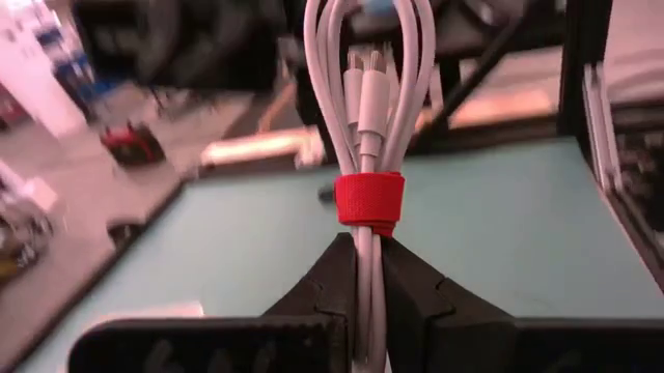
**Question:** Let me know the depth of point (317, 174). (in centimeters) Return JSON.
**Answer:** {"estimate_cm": 69.8}

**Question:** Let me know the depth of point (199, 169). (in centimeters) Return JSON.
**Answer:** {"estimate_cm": 81.3}

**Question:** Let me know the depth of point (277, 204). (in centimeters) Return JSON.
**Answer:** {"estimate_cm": 64.7}

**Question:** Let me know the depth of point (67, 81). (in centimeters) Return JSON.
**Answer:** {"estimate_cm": 496.4}

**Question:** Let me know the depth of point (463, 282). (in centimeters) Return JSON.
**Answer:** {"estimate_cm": 40.6}

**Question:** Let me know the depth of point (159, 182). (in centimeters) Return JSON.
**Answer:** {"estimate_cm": 319.8}

